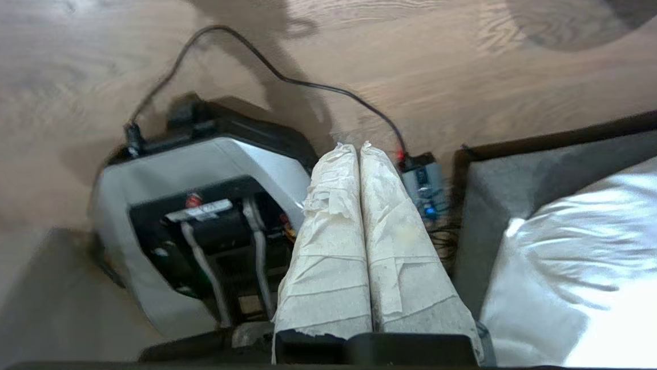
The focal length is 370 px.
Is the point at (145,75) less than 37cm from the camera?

No.

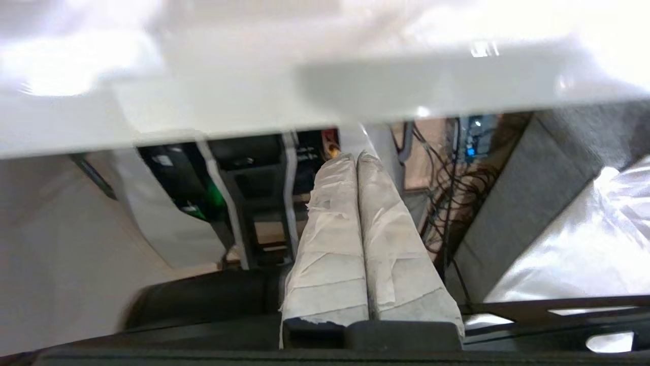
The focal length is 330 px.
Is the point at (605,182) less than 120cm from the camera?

Yes.

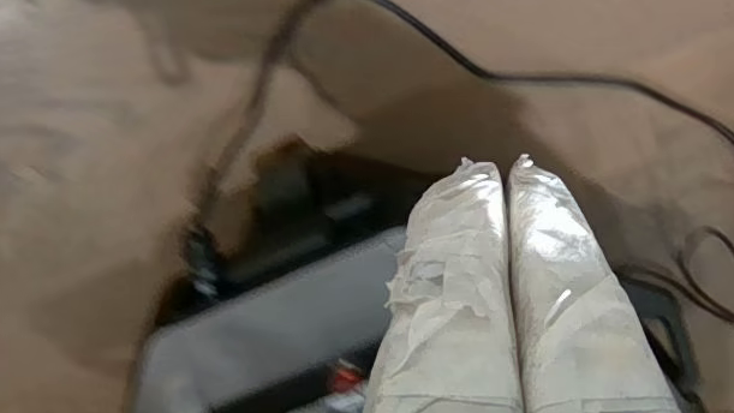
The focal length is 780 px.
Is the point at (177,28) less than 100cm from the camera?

Yes.

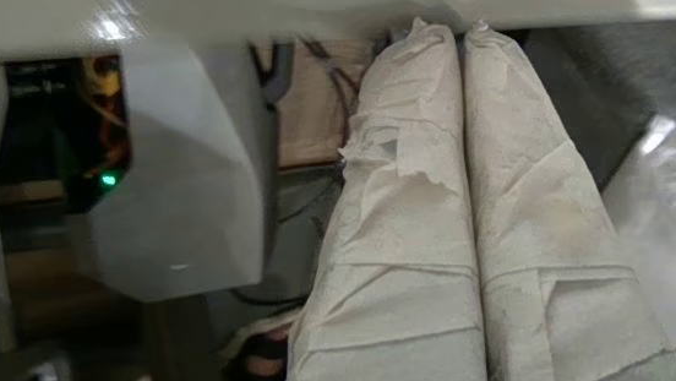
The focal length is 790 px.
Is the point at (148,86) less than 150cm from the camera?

Yes.

